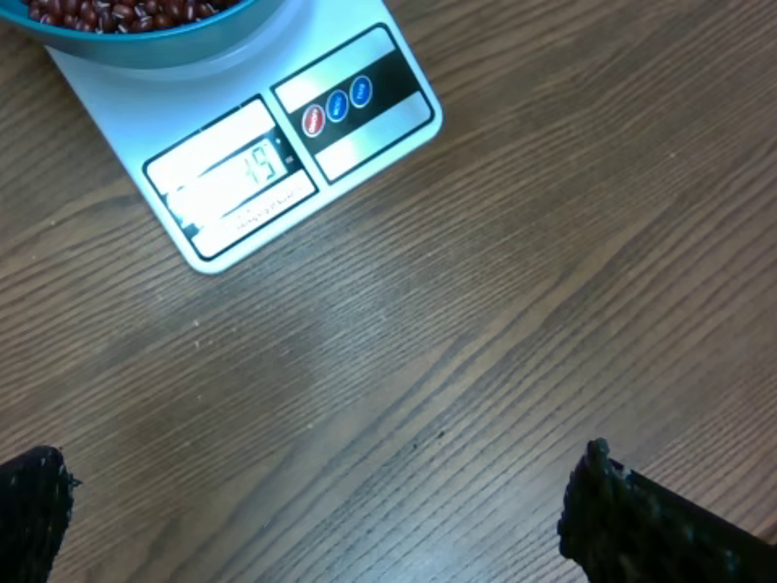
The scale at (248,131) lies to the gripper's left.
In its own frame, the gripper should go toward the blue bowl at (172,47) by fifty-nine millimetres left and sixty-eight millimetres up.
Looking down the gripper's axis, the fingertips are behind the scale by one hundred ninety-four millimetres.
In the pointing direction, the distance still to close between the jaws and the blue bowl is one hundred fifty-one millimetres.
